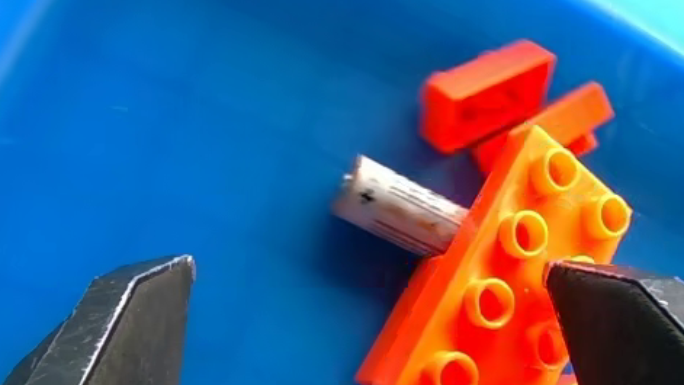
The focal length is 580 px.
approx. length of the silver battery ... 0.03 metres
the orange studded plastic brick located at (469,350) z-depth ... 0.12 metres
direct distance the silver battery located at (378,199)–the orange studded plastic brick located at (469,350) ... 0.04 metres
